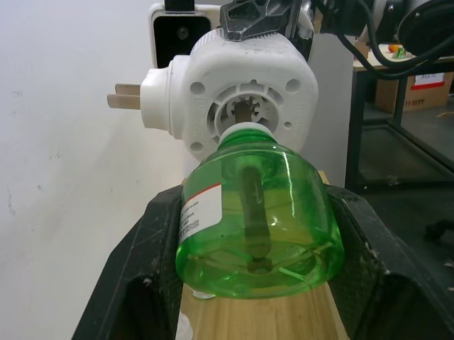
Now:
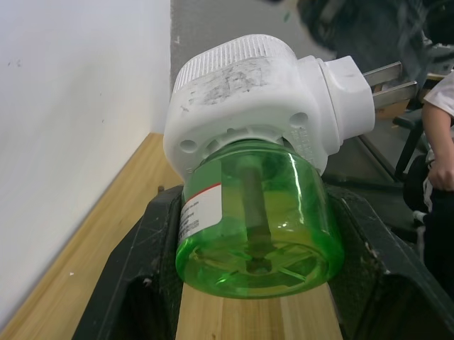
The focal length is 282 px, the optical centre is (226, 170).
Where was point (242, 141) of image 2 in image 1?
moved
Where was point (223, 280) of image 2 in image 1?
on the gripper
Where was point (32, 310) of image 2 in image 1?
out of view
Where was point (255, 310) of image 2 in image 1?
out of view
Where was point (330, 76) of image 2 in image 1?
moved
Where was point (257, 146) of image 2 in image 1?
on the gripper
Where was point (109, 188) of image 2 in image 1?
hidden
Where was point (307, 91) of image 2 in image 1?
moved
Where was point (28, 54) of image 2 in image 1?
[64, 143]
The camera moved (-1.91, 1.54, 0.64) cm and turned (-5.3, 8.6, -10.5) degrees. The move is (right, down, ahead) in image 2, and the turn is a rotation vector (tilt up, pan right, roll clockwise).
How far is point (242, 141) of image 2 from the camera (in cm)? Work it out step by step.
Match in image 1: it moved, so can't triangulate
Estimated depth ≈ 7.9 cm
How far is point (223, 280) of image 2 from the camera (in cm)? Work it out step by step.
Match in image 1: it moves with the camera, so can't triangulate
Estimated depth ≈ 7.3 cm
